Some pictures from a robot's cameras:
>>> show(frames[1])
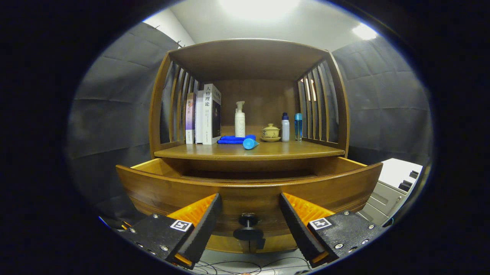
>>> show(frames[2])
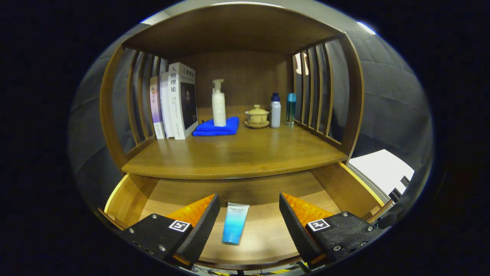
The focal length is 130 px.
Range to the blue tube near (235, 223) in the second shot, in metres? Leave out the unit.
0.196

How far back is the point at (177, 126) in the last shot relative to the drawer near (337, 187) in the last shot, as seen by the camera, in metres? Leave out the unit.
0.094

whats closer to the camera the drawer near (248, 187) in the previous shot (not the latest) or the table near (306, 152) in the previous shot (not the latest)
drawer

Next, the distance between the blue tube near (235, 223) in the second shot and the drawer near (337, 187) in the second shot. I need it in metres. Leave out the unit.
0.246

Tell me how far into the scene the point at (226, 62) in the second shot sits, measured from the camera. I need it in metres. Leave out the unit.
0.393

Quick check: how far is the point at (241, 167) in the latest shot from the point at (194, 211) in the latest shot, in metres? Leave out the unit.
0.126

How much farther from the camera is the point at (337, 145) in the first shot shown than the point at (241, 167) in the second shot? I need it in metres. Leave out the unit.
0.096

